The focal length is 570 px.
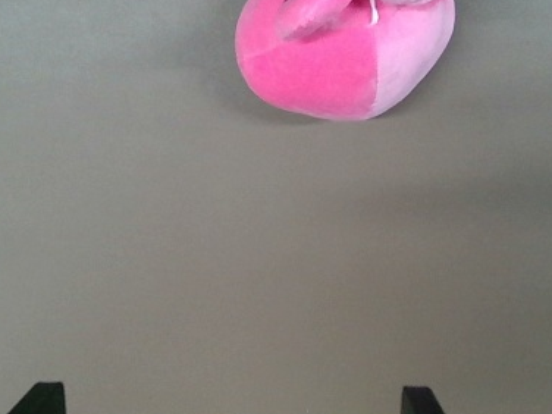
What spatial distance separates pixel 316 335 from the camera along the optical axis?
63.7 centimetres

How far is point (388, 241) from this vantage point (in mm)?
606

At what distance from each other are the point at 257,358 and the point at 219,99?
0.962 ft

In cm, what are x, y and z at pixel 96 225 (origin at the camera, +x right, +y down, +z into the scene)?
(-19.5, 2.0, 61.5)

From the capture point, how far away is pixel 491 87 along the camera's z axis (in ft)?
1.86

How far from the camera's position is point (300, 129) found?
1.916 feet

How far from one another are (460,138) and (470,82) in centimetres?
5.6

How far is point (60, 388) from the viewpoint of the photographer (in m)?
0.17

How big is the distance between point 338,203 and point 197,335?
219mm

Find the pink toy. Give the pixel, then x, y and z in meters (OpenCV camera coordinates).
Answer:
[347, 25], at (0.054, -0.139, 0.435)

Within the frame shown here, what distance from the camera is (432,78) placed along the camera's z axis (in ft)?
1.85

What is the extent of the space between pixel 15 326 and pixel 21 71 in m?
0.29

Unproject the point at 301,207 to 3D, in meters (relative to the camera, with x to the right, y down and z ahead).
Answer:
(0.027, 0.001, 0.601)

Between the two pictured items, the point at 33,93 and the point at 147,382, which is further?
the point at 147,382

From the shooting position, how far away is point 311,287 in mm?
622

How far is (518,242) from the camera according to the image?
0.60m

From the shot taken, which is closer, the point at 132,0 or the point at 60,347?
the point at 132,0
